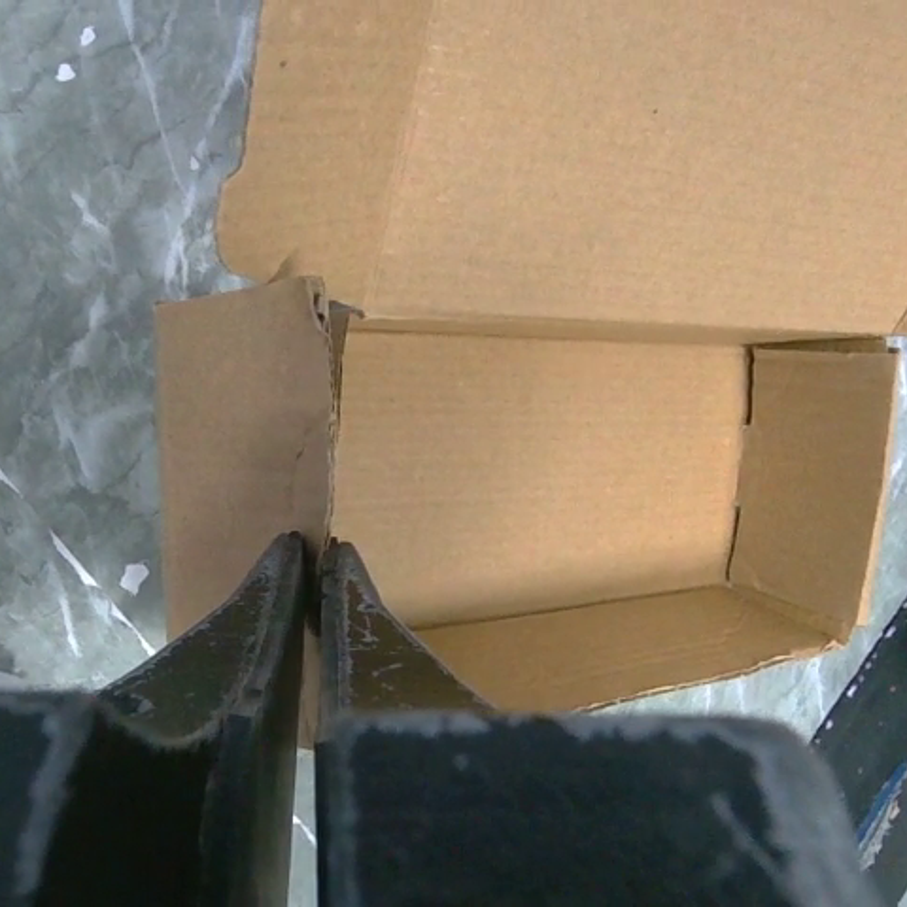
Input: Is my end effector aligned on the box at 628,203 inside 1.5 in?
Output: nope
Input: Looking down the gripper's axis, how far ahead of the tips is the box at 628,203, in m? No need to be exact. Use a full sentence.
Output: Measured along the approach axis, the fingertips are short of the box at 628,203 by 0.08 m.
